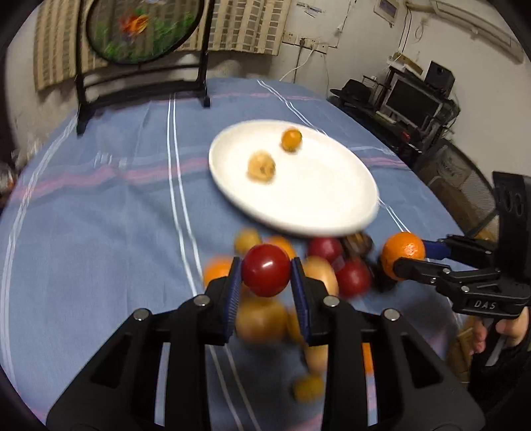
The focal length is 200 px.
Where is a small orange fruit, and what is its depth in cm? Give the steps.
Pixel: (291, 140)
Opposite edges: (282, 135), (300, 144)
Size in the image = sqrt((300 - 282)**2 + (144 - 135)**2) = 20 px
Physical size ~ 3.5 cm
Depth = focal length * physical size / size in the image = 200 * 3.5 / 20 = 35.0 cm
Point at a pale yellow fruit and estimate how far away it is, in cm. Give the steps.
Pixel: (261, 165)
Opposite edges: (260, 182), (262, 150)
Size in the image = sqrt((262 - 260)**2 + (182 - 150)**2) = 32 px
Physical size ~ 4.3 cm
Depth = focal length * physical size / size in the image = 200 * 4.3 / 32 = 26.9 cm
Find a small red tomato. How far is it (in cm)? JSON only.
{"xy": [265, 270], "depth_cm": 10.8}
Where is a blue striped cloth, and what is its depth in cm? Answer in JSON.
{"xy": [99, 215], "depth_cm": 18.6}
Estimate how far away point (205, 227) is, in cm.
22.1
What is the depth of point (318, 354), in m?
0.128
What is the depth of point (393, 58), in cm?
93.1
